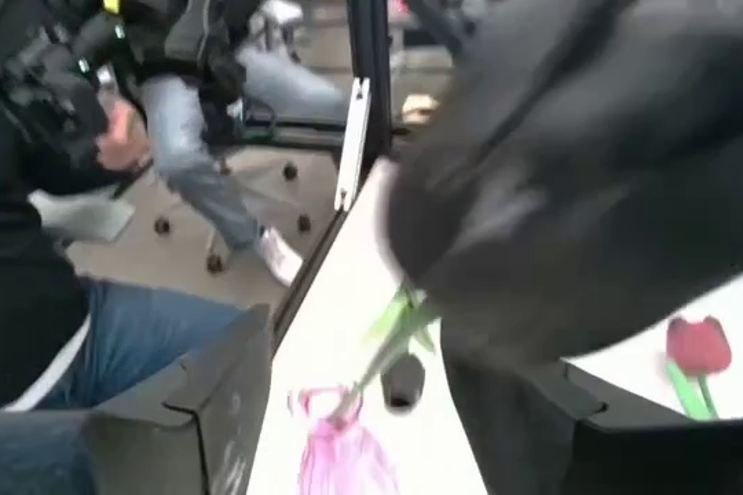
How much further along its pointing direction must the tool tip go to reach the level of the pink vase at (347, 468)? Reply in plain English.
Measured along the approach axis, the fingertips are short of the pink vase at (347, 468) by 3.4 in.
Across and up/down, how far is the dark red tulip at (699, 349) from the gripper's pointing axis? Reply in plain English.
The in-plane displacement from the gripper axis to the dark red tulip at (699, 349) amounts to 10.5 in right and 4.9 in down.
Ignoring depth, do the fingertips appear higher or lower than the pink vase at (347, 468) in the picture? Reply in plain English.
In the picture, the fingertips appear higher than the pink vase at (347, 468).
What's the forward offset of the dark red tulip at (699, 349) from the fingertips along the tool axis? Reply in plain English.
Measured along the approach axis, the fingertips are short of the dark red tulip at (699, 349) by 7.1 in.
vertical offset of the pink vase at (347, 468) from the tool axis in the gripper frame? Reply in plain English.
The up/down offset of the pink vase at (347, 468) from the tool axis, in the tool frame, is 5.4 in down.
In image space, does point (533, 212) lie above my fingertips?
Yes.
